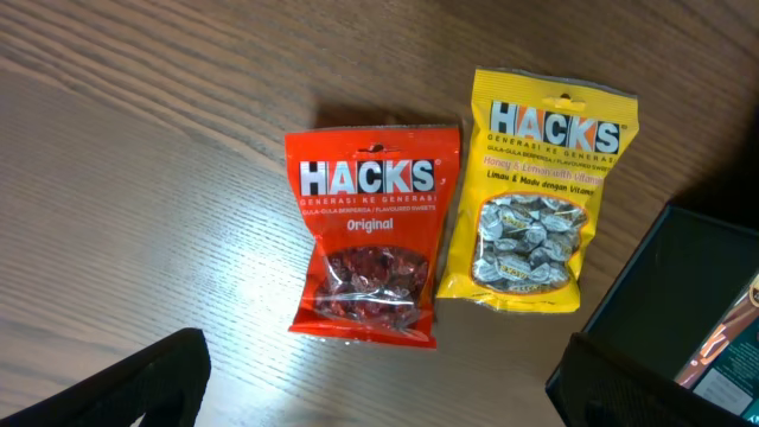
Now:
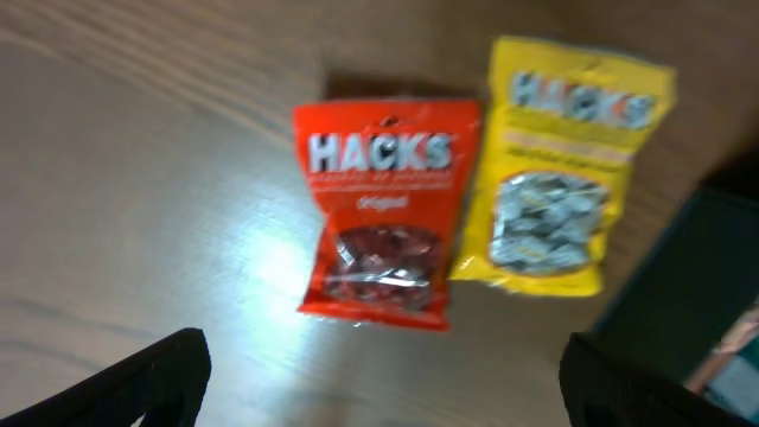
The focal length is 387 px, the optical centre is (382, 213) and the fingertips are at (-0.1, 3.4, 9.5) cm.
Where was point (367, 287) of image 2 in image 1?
[357, 306]
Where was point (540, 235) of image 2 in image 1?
[522, 254]
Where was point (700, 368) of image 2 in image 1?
[678, 378]
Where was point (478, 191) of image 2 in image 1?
[461, 212]
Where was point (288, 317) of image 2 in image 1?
[280, 336]
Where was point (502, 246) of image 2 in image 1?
[486, 264]
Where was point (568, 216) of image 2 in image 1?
[547, 236]
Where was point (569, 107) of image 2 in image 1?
[545, 133]
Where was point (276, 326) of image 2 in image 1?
[268, 345]
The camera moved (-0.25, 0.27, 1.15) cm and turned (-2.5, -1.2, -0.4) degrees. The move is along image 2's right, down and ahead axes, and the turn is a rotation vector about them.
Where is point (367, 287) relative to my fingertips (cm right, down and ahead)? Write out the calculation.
Match in image 1: (357, 306)
Lens distortion: small
With the camera's turn undone = (357, 306) rotated by (2.5, 1.2, 0.4) degrees = (365, 288)
Disparity in x = 365 - 367 = -2 px, too small to triangulate
Depth ~ 26.0 cm
Right of the camera = (x - centre x) * depth / focal length = (367 - 382) * 26.0 / 387 = -1.0 cm
Down from the camera = (y - centre y) * depth / focal length = (287 - 213) * 26.0 / 387 = 5.0 cm
From the fingertips = (right, down, depth) - fingertips = (-1.0, 5.0, 26.0) - (-0.1, 3.4, 9.5) = (-0.9, 1.6, 16.5) cm
Between the fingers? no
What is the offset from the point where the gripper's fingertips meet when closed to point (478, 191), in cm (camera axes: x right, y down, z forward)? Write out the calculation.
Match in image 1: (461, 212)
Lens distortion: small
With the camera's turn undone = (461, 212) rotated by (2.5, 1.2, 0.4) degrees = (470, 196)
Disparity in x = 470 - 478 = -8 px, too small to triangulate
Depth ~ 25.6 cm
Right of the camera = (x - centre x) * depth / focal length = (478 - 382) * 25.6 / 387 = 6.4 cm
Down from the camera = (y - centre y) * depth / focal length = (191 - 213) * 25.6 / 387 = -1.5 cm
From the fingertips = (right, down, depth) - fingertips = (6.4, -1.5, 25.6) - (-0.1, 3.4, 9.5) = (6.5, -4.9, 16.1) cm
Between the fingers? no
